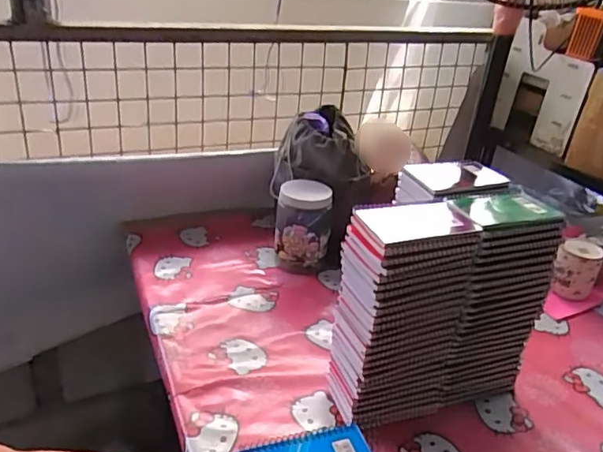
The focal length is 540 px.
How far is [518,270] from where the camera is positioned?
0.689 m

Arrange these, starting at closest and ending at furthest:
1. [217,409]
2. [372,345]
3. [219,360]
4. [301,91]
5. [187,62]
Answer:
[372,345] → [217,409] → [219,360] → [187,62] → [301,91]

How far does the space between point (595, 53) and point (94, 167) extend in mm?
1107

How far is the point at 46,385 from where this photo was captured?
109.4 centimetres

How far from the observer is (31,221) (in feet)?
3.360

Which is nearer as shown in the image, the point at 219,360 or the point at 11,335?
the point at 219,360

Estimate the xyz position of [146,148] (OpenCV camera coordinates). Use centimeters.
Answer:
(-30.7, -15.3, 107.8)

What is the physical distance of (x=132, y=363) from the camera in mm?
1189

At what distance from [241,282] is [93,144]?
387mm

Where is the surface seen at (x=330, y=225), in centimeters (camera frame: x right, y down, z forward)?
(5.6, -0.2, 104.6)

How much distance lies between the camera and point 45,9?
867 mm

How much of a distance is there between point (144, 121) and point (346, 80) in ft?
1.490

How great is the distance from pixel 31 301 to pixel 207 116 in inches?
19.62

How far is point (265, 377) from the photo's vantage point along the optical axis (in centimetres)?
78.3

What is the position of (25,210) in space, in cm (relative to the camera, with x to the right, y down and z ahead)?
(-51.1, -2.9, 101.4)

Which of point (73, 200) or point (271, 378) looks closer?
point (271, 378)

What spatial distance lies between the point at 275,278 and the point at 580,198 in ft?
3.693

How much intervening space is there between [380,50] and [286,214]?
0.498 meters

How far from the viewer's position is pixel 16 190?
99.7 centimetres

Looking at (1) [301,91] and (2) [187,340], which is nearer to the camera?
(2) [187,340]

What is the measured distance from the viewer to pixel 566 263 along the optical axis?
1.005m

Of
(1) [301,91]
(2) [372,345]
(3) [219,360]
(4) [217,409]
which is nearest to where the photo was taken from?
(2) [372,345]

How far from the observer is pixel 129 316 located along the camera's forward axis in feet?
3.800
